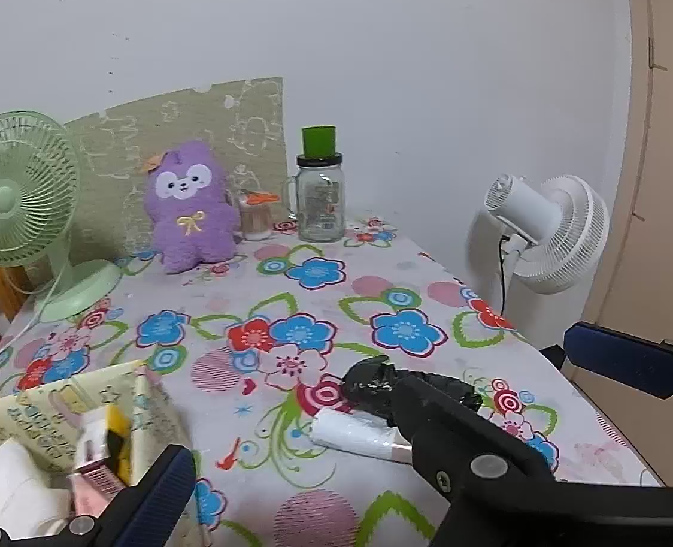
Operator: Checking: how far is the white plastic floor fan at pixel (557, 232) from the fluffy purple plush toy at pixel (191, 214), in cm? Format: JSON
Robot: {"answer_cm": 70.0}
Operator: Checking: how far is the green cap at pixel (319, 141) from the worktop at pixel (395, 280), in cm? Format: JSON
Robot: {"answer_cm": 24.4}
Operator: Checking: how far is the spot at (581, 186) from the pink carton at pixel (96, 484), in cm? Format: JSON
Robot: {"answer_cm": 89.3}
Operator: Checking: how far is the spot at (421, 360) from the spot at (94, 482), in cm? Format: JSON
Robot: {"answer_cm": 29.6}
Operator: Checking: how far is the spot at (87, 398) from the spot at (339, 499), in cm? Format: JSON
Robot: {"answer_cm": 18.9}
